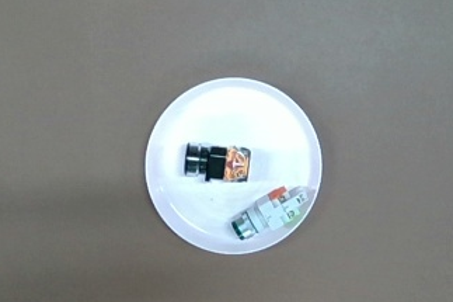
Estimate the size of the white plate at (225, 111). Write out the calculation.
True span ≈ 18.4 cm
Opposite edges: (234, 77), (234, 253)
Span in pixels = 253 − 77 = 176 px
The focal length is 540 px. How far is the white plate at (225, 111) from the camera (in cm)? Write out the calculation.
Distance = focal length × true span / span in pixels = 540 × 18.4 / 176 = 56.5 cm
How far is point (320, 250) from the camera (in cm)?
60.0
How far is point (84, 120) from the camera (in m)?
0.58
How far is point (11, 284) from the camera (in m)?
0.62
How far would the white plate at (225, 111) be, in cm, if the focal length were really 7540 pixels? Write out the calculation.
Distance = focal length × true span / span in pixels = 7540 × 18.4 / 176 = 788.3 cm
